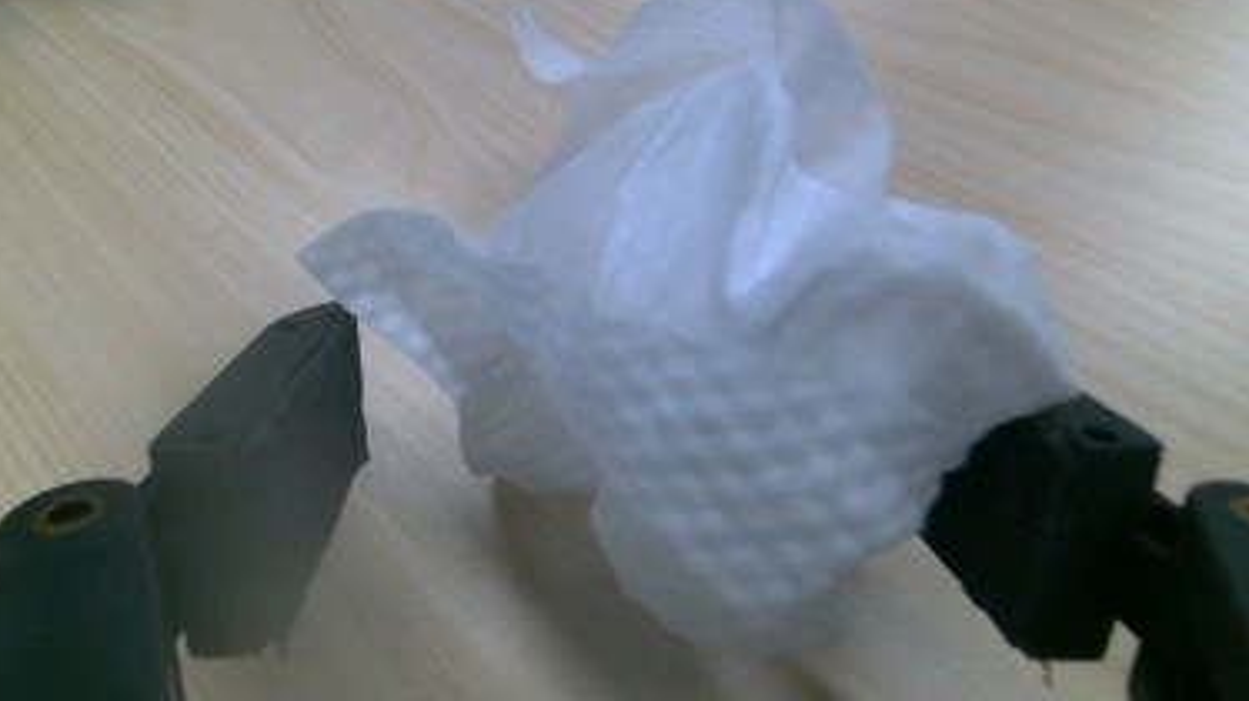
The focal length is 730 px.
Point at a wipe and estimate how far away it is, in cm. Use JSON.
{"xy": [733, 342], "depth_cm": 6.6}
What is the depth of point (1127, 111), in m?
0.165
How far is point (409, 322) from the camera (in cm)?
8.0
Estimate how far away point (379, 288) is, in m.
0.080
